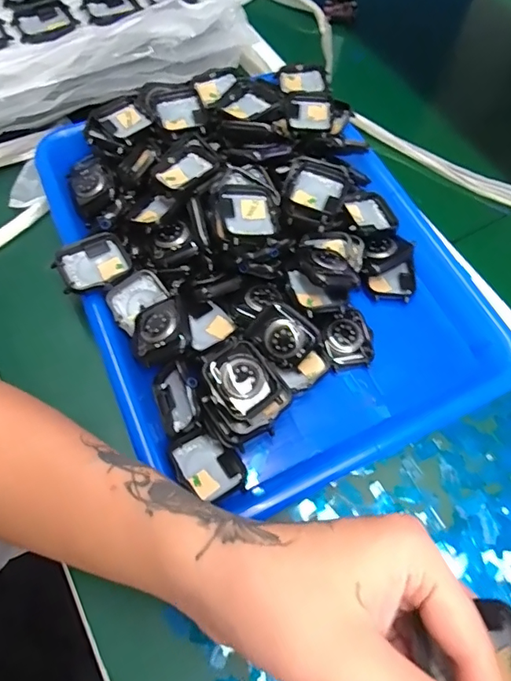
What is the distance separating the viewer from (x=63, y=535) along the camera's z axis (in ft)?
0.79

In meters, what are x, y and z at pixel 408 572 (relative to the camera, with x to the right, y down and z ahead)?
(0.058, 0.087, 0.184)

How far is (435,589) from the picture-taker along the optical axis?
183 millimetres

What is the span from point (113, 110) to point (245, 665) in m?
0.39

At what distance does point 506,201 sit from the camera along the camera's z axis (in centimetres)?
39.9

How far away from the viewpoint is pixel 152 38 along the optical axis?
0.38 m

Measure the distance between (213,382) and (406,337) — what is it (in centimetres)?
14.5

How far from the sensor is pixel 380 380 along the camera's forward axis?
32.6cm

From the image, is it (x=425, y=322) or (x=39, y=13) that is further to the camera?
(x=39, y=13)

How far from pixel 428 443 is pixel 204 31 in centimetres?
37.3

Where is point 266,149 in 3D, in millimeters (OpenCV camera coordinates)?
(8, -139, 338)

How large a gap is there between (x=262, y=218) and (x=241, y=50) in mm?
198

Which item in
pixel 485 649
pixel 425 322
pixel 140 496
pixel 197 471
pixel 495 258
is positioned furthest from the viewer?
pixel 495 258

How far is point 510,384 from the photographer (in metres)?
0.30

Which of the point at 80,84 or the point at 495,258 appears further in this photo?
the point at 495,258

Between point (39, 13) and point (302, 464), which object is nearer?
point (302, 464)

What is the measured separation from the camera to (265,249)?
0.31 m

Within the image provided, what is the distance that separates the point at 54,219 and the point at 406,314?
286 millimetres

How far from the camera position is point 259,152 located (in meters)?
0.34

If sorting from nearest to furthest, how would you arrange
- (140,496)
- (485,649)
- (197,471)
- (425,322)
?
1. (485,649)
2. (140,496)
3. (197,471)
4. (425,322)

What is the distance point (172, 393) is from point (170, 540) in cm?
12.1

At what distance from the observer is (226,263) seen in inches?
12.52

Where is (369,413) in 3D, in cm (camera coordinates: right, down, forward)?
(7.6, 4.7, 31.5)
